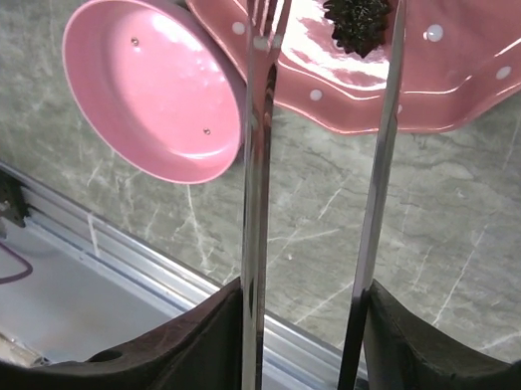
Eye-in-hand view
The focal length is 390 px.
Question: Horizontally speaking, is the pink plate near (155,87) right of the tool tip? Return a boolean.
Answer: false

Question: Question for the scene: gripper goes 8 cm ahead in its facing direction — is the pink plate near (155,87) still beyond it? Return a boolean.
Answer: true

